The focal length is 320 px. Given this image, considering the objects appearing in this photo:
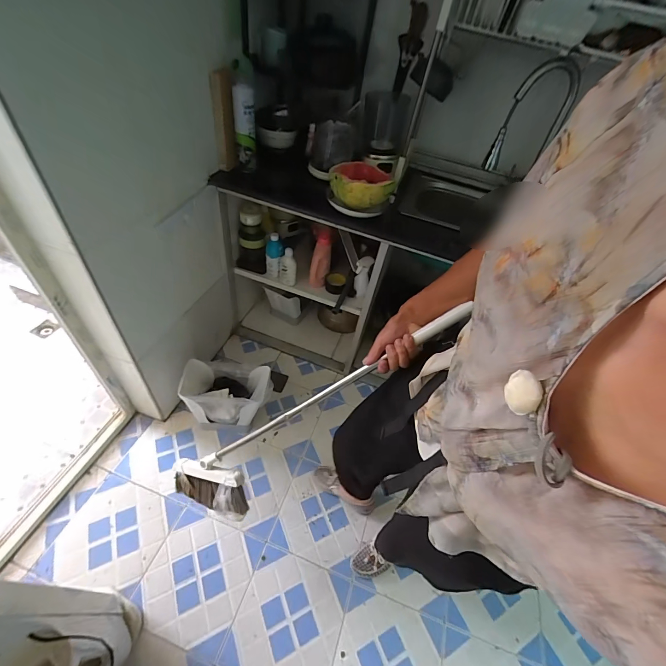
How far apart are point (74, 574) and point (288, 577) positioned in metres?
0.634

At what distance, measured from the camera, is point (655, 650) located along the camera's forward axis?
176mm

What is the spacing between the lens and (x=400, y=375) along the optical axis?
60.1 cm

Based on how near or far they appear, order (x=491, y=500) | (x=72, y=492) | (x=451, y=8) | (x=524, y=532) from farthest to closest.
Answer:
(x=72, y=492)
(x=451, y=8)
(x=491, y=500)
(x=524, y=532)

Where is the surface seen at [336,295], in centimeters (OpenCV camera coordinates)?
(1.7, -16.0, 139.7)

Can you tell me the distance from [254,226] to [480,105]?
0.907m

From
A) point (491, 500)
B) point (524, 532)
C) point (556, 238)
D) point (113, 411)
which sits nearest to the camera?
point (556, 238)

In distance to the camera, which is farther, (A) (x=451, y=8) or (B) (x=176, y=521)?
(B) (x=176, y=521)

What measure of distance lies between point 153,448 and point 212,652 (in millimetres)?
652

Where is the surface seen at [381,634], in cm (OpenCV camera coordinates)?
(14.5, 89.8, 96.1)

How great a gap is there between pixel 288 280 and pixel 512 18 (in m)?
1.047

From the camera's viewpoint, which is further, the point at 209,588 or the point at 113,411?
the point at 113,411

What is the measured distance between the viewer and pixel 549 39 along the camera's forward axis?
891mm

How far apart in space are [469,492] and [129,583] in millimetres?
1140

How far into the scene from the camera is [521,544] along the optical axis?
265mm

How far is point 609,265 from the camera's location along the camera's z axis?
18.5cm

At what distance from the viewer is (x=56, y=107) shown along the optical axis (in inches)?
42.48

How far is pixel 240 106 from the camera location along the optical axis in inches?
39.07

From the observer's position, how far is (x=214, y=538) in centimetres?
105.6

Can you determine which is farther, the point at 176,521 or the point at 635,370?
the point at 176,521

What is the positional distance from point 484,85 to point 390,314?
0.930 metres

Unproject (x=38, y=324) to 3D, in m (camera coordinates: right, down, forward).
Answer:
(-1.456, -0.042, 1.597)

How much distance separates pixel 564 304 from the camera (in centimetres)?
21.6
